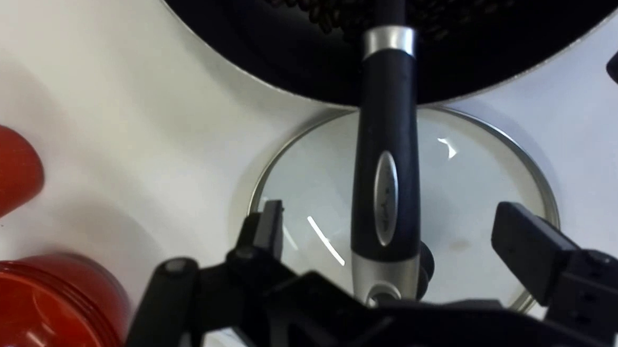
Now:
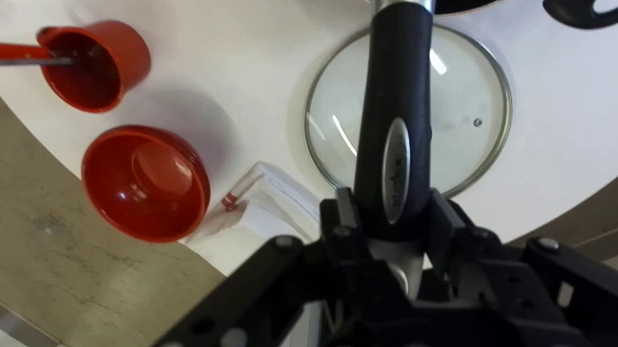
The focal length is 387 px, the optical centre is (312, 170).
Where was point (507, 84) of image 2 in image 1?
[546, 182]
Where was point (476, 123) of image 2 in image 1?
hidden
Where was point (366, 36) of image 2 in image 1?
[325, 124]
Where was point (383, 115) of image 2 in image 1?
moved
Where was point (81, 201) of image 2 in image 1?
hidden
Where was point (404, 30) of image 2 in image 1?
moved
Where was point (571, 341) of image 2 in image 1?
on the gripper
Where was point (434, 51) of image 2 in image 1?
[426, 140]
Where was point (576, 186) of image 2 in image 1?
out of view
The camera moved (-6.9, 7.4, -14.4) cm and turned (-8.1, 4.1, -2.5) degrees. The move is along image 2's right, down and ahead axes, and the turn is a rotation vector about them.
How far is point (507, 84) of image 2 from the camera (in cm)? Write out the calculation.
Same point in image 1: (546, 182)
Lens distortion: small
Without the rotation = (546, 182) rotated by (8.1, -4.1, 2.5) degrees = (511, 137)
Parallax in y = 137 − 84 = 53 px
Pixels from centre = 137 − 170 = -33 px
Depth = (focal length × move down − pixels from centre × move ahead) / parallax = (387 × 7.4 − (-33) × (-14.4)) / 53 = (2863.8 − 475.2) / 53 = 2388.6 / 53 = 45.1 cm
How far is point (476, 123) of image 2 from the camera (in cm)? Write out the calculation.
Same point in image 1: hidden, so can't triangulate
Estimated depth ≈ 47.0 cm
